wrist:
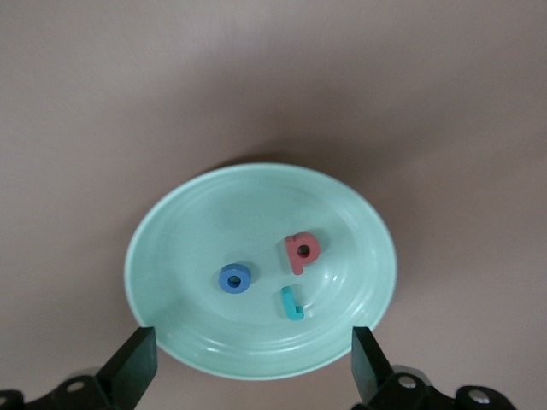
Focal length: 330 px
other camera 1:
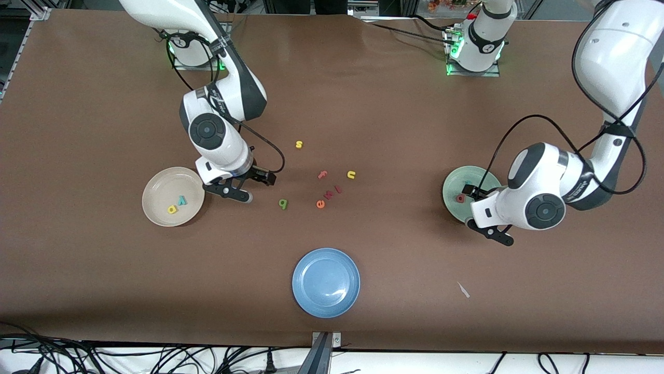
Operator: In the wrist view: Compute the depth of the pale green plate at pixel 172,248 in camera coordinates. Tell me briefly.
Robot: Roughly 10 inches from the viewpoint.
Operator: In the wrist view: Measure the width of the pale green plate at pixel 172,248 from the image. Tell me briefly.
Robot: My estimate is 8 inches.
